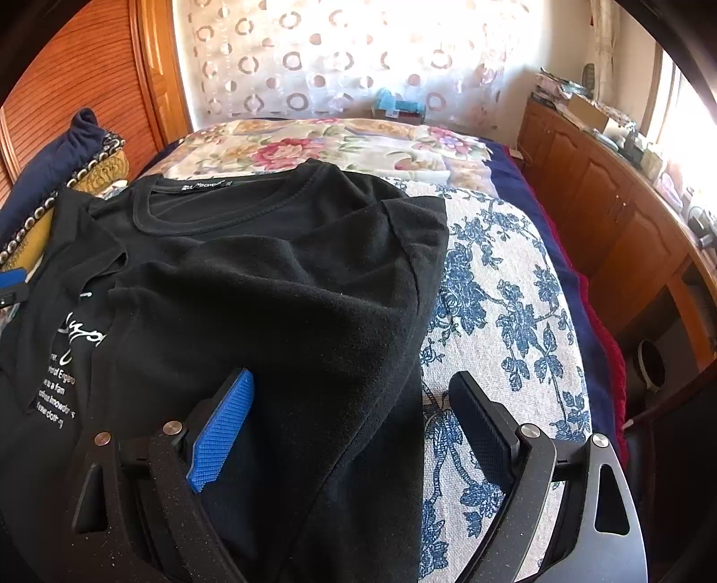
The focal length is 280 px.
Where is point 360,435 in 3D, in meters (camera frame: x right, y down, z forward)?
(0.003, 0.047, 0.087)

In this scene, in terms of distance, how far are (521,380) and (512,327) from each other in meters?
0.03

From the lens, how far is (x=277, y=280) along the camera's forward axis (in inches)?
4.71

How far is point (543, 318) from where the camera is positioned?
0.444 feet

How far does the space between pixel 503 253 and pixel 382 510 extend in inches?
6.62

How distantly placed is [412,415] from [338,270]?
0.257 ft

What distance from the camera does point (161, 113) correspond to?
808mm

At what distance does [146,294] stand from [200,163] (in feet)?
3.16

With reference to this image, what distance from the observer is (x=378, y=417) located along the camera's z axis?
3.62 inches

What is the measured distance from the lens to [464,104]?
1355 mm

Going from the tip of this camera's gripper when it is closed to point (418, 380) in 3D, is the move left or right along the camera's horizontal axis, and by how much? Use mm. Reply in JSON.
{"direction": "right", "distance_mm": 28}

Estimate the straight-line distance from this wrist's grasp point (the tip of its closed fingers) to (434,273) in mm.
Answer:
62

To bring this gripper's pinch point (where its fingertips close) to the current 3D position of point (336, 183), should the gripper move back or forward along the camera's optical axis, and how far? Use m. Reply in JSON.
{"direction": "forward", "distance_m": 0.060}

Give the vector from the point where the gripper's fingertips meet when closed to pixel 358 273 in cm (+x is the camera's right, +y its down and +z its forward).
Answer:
(0.2, -4.8, 0.8)

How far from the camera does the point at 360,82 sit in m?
1.37

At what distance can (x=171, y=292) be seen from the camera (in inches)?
5.05

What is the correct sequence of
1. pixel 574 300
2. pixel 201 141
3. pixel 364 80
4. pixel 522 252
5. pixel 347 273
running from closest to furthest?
pixel 347 273 → pixel 522 252 → pixel 574 300 → pixel 201 141 → pixel 364 80

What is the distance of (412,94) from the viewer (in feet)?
4.54

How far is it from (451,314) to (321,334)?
7.2cm

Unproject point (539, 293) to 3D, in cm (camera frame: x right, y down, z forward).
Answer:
(12.0, -0.2, 14.6)

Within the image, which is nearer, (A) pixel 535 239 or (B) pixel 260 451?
(B) pixel 260 451

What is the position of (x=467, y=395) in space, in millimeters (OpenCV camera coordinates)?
(43, 36, 91)

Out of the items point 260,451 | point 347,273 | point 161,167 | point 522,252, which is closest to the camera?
point 260,451

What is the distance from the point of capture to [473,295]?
0.477 ft

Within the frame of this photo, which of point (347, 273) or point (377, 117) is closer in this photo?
point (347, 273)

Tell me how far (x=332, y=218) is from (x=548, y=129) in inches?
69.08

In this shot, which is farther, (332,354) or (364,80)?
(364,80)
